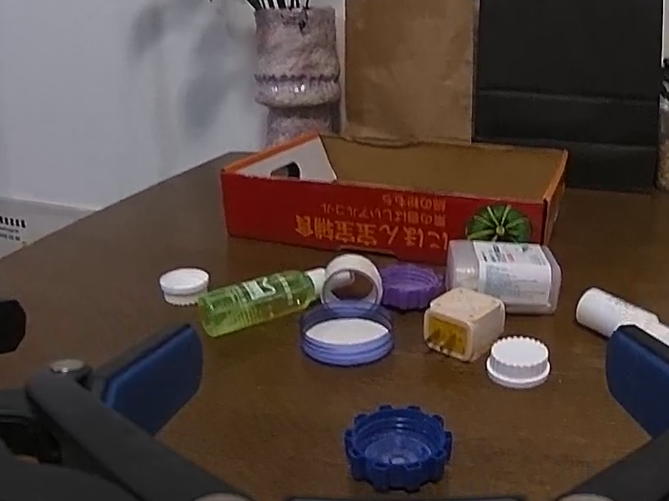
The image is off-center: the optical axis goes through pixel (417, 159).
Determine the 3D coordinates of the green bottle in the camera frame, defined as x right, y down, z forward, and express them in cm.
-10.8, 8.8, 43.8
